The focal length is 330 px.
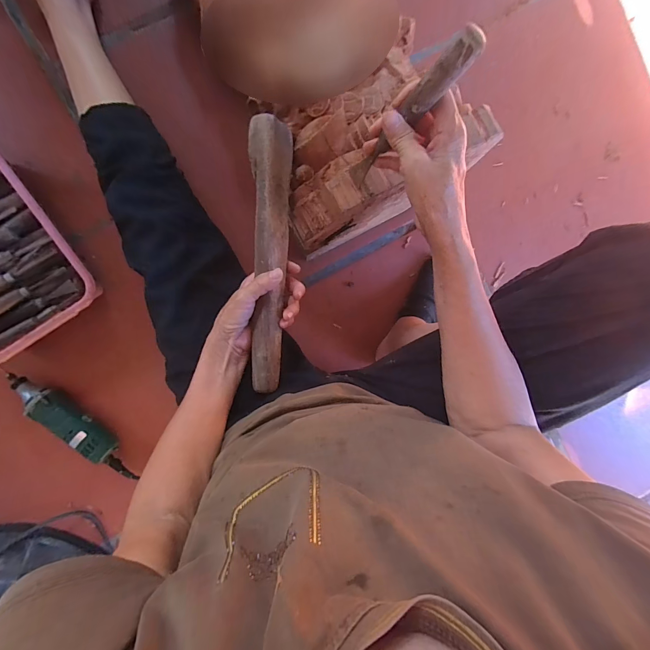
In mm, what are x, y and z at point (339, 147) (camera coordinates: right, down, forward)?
(18, -221, 410)

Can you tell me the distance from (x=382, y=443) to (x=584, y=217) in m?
0.687

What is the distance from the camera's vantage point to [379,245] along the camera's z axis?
2.038ft

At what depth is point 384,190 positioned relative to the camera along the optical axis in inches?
15.73

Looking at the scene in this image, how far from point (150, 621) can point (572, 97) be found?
945 millimetres

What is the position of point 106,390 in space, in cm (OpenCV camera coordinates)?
(-39.5, 11.9, 59.4)

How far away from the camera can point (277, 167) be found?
394 mm

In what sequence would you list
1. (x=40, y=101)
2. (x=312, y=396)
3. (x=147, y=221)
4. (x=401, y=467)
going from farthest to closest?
(x=40, y=101), (x=147, y=221), (x=312, y=396), (x=401, y=467)

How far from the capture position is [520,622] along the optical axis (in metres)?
0.158

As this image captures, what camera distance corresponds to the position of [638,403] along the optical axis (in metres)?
0.708

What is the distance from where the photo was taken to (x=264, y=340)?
0.411 meters

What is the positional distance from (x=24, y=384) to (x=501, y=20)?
105.8 centimetres

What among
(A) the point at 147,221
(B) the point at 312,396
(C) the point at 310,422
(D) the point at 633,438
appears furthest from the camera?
(D) the point at 633,438

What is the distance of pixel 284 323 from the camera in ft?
1.386

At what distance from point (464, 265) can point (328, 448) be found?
0.688 ft

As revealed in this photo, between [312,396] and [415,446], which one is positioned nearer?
[415,446]

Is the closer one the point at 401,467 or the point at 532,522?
the point at 532,522

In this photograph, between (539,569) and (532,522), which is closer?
(539,569)

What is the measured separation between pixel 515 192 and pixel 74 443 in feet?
3.001

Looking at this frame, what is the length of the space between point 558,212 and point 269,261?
2.013 feet

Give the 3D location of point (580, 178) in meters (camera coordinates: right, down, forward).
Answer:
(0.509, -0.292, 0.654)

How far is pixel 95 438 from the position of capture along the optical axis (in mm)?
564

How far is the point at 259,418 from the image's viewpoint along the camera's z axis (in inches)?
14.80
